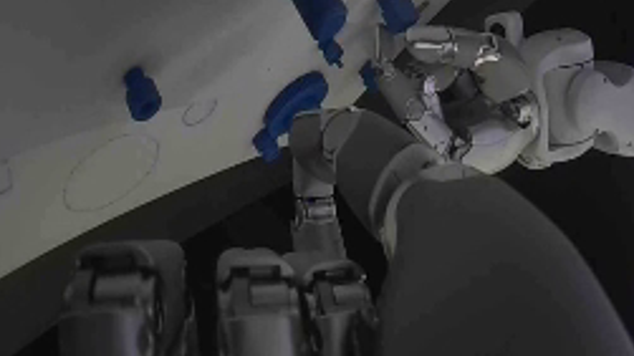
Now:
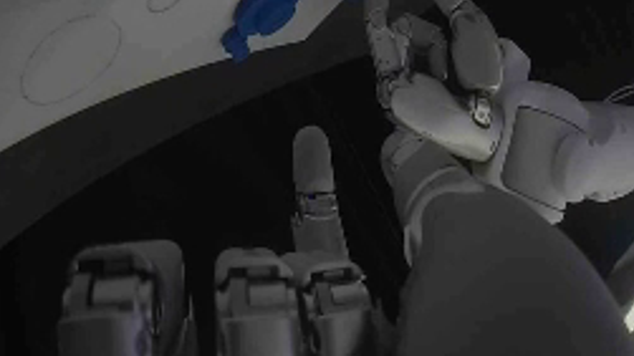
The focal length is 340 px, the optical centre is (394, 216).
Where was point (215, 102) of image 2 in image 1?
[248, 195]
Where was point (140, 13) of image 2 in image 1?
[176, 128]
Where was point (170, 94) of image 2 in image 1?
[205, 193]
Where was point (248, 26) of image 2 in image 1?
[278, 127]
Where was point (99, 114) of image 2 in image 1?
[139, 216]
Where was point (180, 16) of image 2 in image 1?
[214, 126]
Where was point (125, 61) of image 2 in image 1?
[162, 170]
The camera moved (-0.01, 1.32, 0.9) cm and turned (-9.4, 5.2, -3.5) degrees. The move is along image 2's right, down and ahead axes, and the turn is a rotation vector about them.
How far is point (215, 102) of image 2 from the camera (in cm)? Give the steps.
Same point in image 1: (248, 195)
Lens distortion: too large to triangulate
Depth by eye ≈ 39.4 cm
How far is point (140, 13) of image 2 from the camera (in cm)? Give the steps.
Same point in image 1: (176, 128)
Lens distortion: too large to triangulate
Depth by eye ≈ 15.3 cm
